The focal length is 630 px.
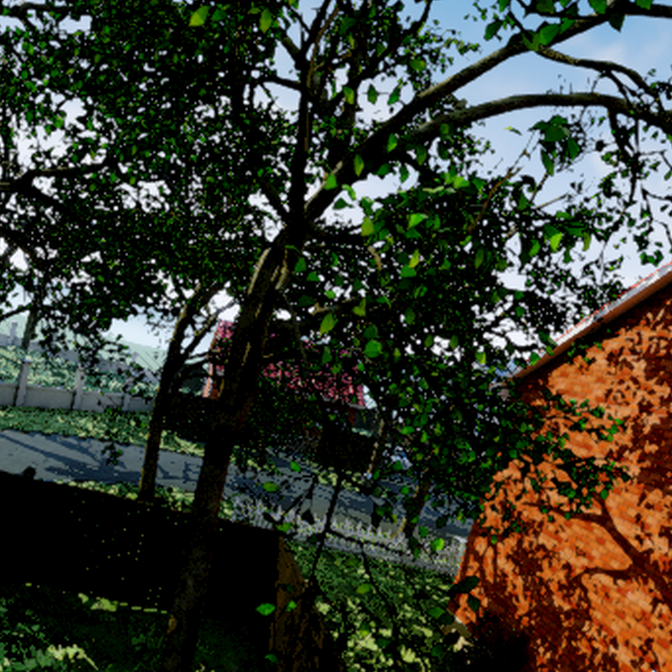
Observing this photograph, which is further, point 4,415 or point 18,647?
point 4,415

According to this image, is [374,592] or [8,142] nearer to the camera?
[8,142]

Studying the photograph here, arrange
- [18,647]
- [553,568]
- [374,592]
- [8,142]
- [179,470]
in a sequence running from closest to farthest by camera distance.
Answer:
[18,647] < [553,568] < [8,142] < [374,592] < [179,470]

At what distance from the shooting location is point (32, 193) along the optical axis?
31.3 ft

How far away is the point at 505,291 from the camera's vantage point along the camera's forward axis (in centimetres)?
523

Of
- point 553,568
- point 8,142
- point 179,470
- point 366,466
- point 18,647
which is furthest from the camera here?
point 366,466

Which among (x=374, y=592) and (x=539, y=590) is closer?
(x=539, y=590)

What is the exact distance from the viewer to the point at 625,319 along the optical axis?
45.8ft

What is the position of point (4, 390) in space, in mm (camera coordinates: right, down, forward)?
(-17192, 2792, 30121)

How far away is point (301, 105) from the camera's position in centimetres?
514

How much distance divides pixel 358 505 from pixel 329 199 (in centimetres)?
2272

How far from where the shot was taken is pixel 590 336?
14815 mm

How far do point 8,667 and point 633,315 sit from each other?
1341 cm

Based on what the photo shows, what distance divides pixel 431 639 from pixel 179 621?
27.6 feet

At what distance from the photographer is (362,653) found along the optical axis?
1419cm

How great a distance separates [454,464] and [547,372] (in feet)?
24.6

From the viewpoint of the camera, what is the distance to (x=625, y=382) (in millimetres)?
13359

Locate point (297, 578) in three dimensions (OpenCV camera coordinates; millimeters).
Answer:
(-751, 4600, 11448)

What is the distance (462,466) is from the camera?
928cm

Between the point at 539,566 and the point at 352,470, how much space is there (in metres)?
24.3

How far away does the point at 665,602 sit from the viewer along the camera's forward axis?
428 inches

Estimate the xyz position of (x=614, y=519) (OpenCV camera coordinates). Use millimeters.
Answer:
(5058, 3516, 12463)

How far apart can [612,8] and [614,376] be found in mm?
7233
